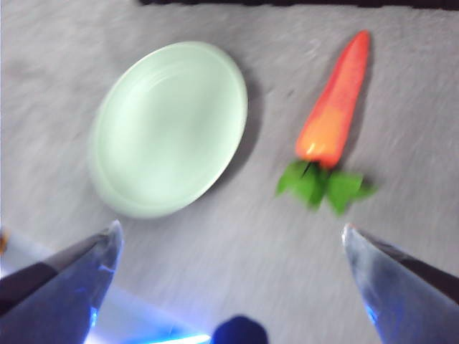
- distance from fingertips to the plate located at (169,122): 28.5 cm
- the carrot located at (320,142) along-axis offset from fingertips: 15.1 cm
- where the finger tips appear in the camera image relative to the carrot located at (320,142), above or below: below
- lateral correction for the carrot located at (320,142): right
